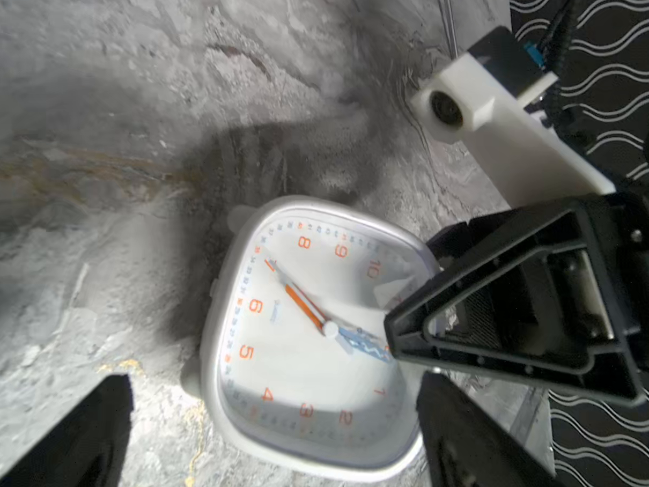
- the white plastic alarm clock along-axis distance ahead of gripper: 0.032 metres.
- the white plastic alarm clock left or right of hand: Right.
